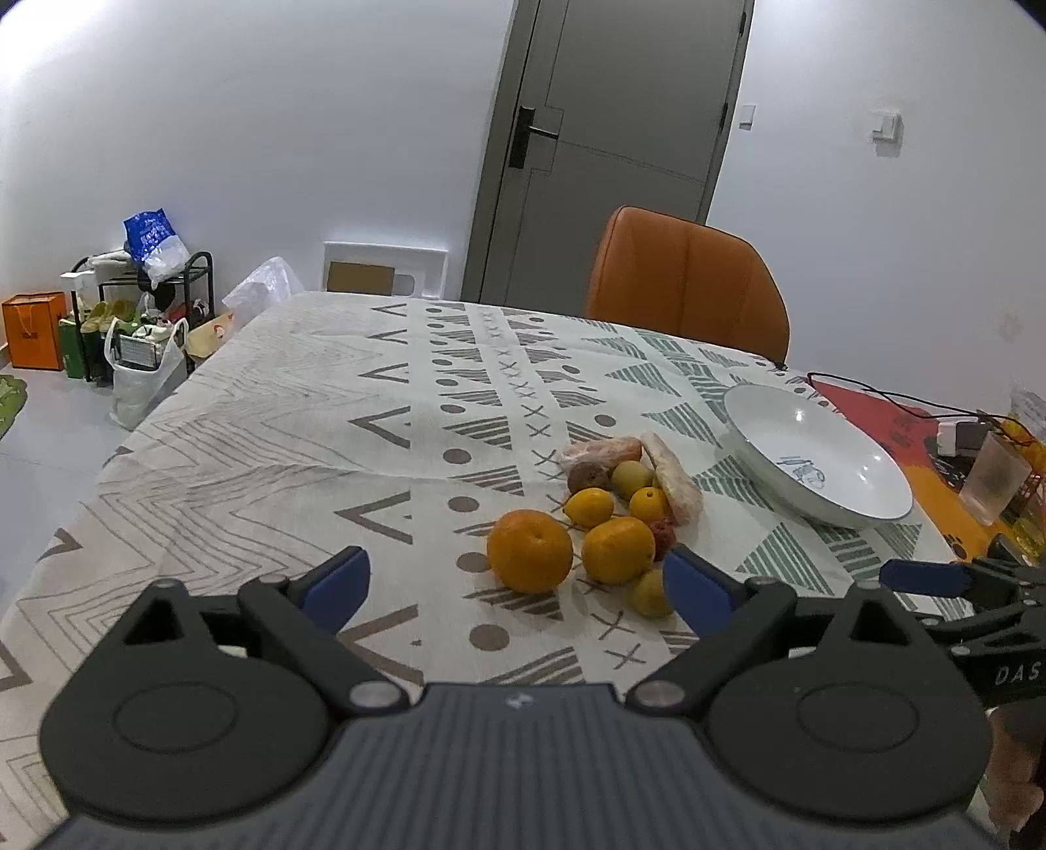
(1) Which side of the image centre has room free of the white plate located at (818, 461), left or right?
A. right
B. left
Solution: B. left
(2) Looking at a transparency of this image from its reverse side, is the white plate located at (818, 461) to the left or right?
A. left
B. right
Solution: A. left
